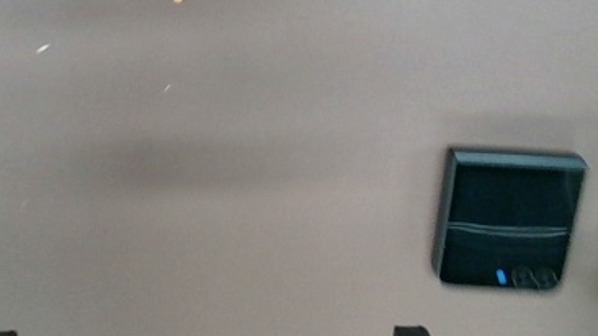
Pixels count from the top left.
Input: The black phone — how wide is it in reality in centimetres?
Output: I'd say 7.5cm.
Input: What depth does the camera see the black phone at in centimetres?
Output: It's about 35.3cm away.
